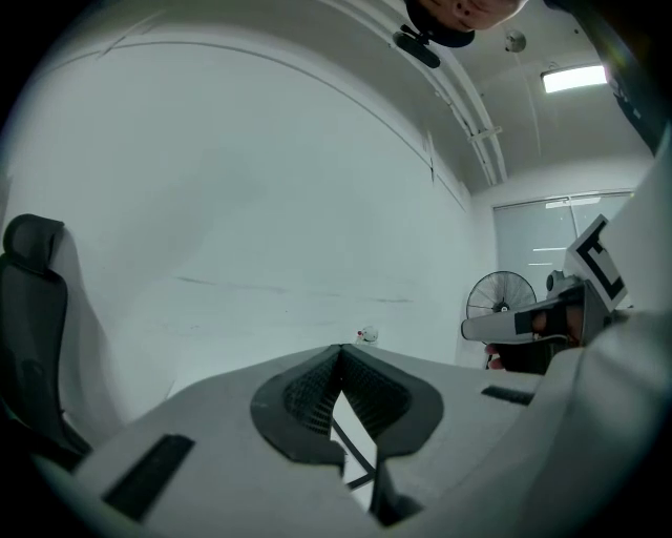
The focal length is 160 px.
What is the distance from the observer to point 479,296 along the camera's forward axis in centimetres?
142.8

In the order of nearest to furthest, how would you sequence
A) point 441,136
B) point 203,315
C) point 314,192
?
1. point 203,315
2. point 314,192
3. point 441,136

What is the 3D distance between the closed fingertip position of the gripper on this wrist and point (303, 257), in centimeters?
46.1

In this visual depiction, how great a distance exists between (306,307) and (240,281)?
0.234m

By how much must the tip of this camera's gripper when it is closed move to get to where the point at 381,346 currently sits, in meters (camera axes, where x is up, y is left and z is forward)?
(-0.351, -0.221, 0.638)

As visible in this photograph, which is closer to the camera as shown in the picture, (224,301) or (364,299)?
(224,301)

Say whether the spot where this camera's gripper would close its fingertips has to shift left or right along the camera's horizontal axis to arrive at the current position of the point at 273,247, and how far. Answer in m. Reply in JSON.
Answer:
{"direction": "left", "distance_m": 0.212}

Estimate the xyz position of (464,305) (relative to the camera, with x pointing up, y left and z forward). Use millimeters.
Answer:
(-437, -1471, 1514)

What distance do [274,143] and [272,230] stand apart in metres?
0.341

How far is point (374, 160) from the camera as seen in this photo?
75.0cm

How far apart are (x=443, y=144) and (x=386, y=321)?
2.272 meters

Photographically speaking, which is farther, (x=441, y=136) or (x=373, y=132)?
(x=441, y=136)

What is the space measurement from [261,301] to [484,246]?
2600 millimetres

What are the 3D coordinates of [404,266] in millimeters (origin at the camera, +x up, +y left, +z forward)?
(6, -384, 856)

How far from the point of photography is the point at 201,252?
37.3 centimetres

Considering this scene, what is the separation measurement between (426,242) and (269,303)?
40.59 inches

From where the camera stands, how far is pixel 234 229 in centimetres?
42.5

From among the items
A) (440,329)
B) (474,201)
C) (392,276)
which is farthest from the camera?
(474,201)

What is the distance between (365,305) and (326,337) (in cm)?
23.0

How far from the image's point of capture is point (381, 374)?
64 mm

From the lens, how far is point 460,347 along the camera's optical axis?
1.487 meters

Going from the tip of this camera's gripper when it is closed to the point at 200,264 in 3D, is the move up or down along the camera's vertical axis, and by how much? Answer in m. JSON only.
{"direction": "up", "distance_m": 0.062}

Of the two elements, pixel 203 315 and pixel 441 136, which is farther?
pixel 441 136

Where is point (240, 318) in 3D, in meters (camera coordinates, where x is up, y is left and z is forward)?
(-0.157, 0.292, 0.429)

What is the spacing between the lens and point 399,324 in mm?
825

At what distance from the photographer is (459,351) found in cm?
148.1

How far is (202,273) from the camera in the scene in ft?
1.228
